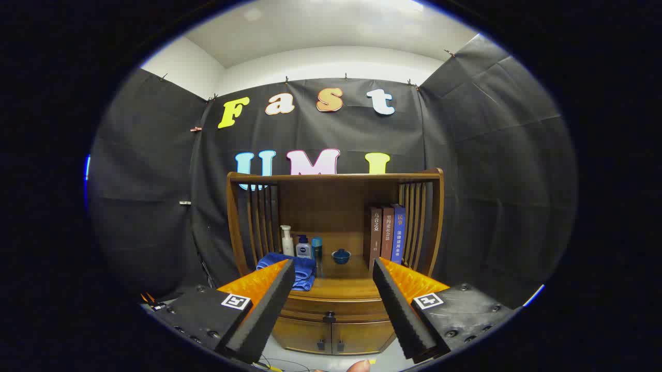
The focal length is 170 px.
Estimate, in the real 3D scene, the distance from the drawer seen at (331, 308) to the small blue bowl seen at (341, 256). 26.4 cm
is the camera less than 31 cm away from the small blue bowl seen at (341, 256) no
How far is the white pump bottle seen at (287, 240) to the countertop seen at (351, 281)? 29.7 cm
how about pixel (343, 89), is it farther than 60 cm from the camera yes
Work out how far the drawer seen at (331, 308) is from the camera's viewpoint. 37.3 cm
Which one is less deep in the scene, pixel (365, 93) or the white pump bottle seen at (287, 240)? the white pump bottle seen at (287, 240)
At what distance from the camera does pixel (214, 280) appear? 104.5 cm
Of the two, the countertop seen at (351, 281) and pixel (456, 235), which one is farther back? pixel (456, 235)
